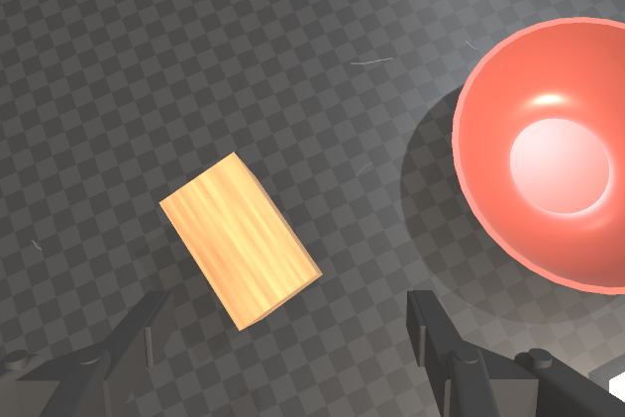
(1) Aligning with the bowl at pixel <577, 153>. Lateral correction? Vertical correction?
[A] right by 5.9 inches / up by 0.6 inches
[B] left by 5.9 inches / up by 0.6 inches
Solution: [A]
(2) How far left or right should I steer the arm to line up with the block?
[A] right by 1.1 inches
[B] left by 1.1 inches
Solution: [B]
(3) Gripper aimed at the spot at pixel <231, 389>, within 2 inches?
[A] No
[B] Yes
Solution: [A]
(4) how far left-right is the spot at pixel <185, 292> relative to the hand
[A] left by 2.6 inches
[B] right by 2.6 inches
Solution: [A]
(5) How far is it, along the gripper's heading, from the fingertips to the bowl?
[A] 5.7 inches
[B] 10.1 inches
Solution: [A]
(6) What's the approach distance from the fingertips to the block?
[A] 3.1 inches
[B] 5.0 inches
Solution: [A]
